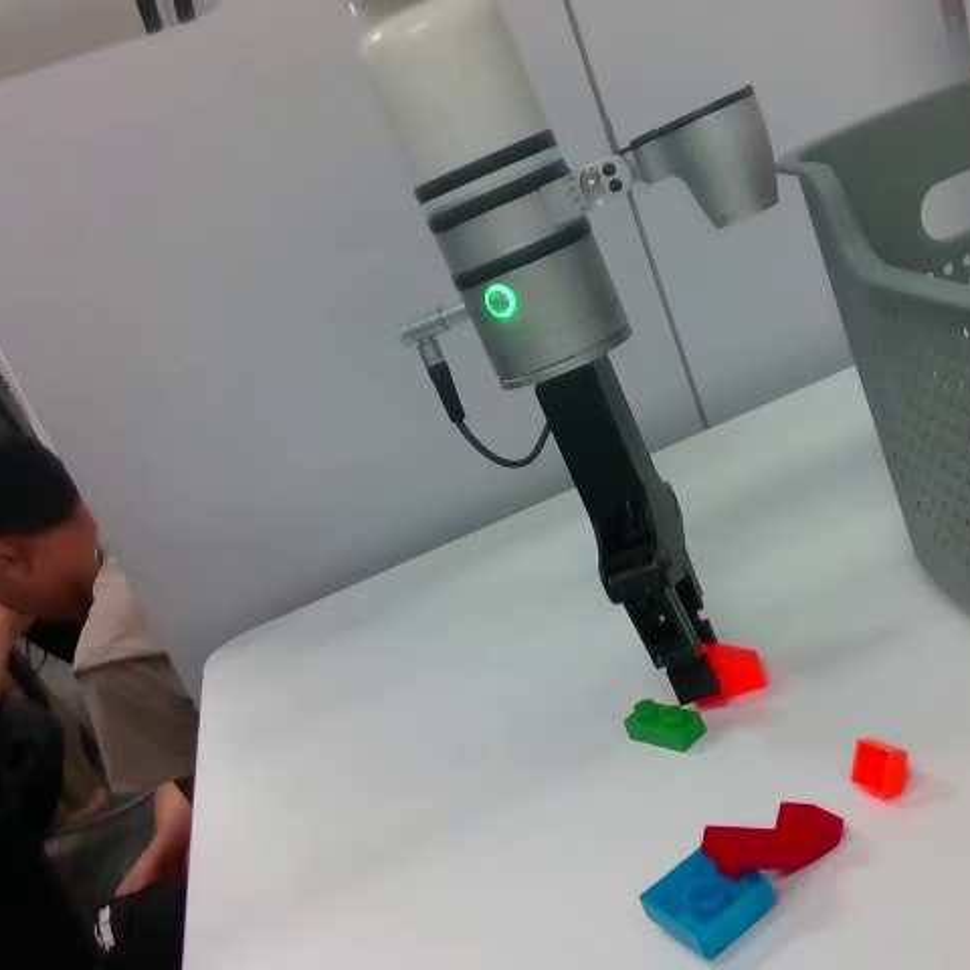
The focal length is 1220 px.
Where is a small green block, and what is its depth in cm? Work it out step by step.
Position in the image: (661, 726)
Endpoints: (630, 717), (702, 735)
Span in pixels = sqrt((702 - 630)^2 + (735 - 717)^2) = 74 px
Real span ≈ 3.3 cm
Depth = focal length * real span / span in pixels = 1220 * 3.3 / 74 = 54.4 cm
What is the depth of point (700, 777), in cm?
48.3
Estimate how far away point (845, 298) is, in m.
0.489
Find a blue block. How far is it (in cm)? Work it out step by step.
Position in the image: (706, 908)
Endpoints: (680, 864), (741, 934)
Span in pixels = sqrt((741 - 680)^2 + (934 - 864)^2) = 93 px
Real span ≈ 3.2 cm
Depth = focal length * real span / span in pixels = 1220 * 3.2 / 93 = 42.0 cm
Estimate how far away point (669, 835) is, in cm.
45.8
